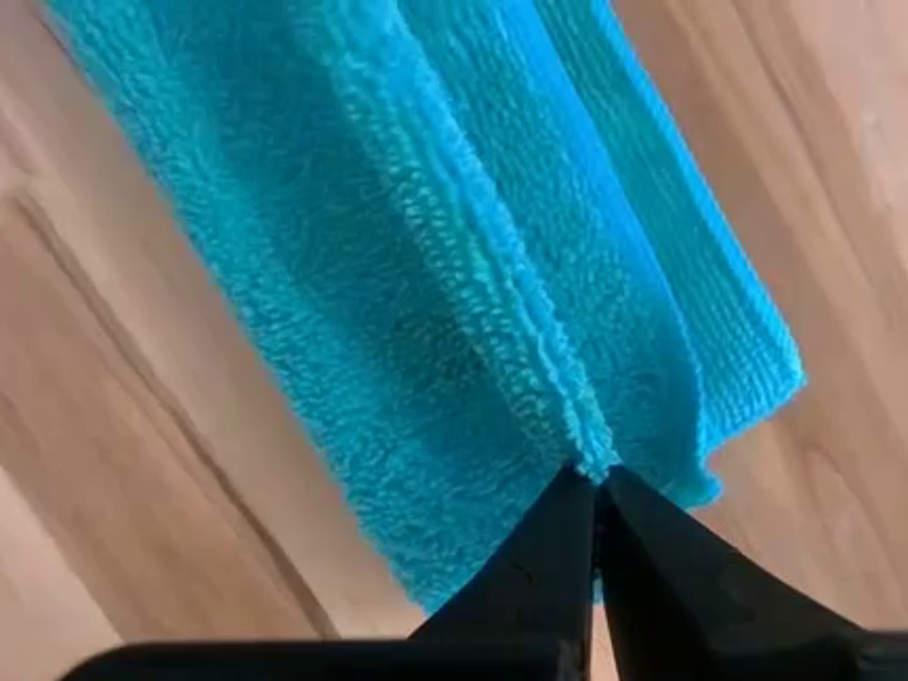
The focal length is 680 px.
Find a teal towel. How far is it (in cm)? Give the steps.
Position in the image: (419, 158)
Edge pixels: (249, 329), (649, 84)
Size in pixels = sqrt((649 - 249)^2 + (329 - 84)^2) = 469 px
Actual size: about 8.9 cm
Distance = focal length * actual size / size in pixels = 680 * 8.9 / 469 = 12.9 cm
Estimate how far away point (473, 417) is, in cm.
13.2
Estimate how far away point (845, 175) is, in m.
0.131
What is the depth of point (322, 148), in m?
0.125
